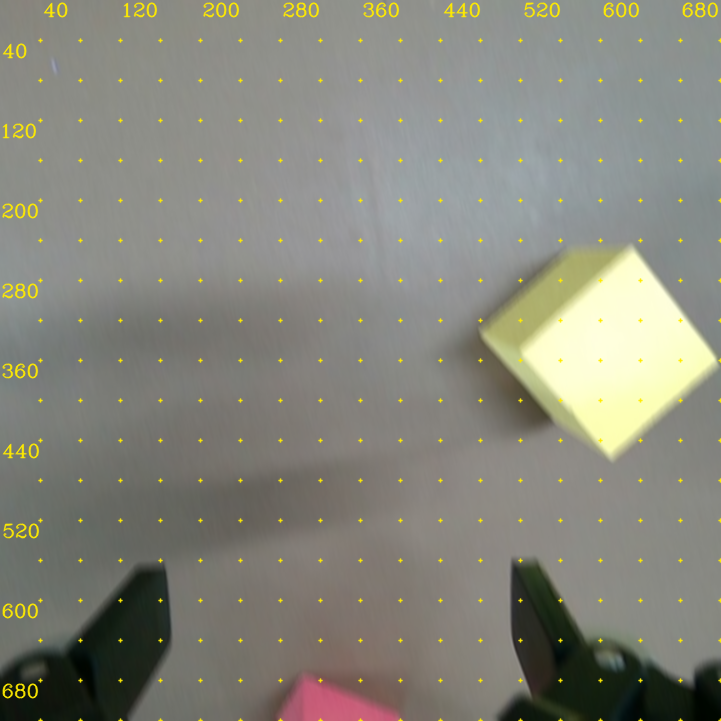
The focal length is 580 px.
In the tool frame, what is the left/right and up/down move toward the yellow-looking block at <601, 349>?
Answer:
0.100 m to the right, then 0.057 m up
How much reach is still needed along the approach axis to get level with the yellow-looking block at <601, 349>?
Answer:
0.072 m
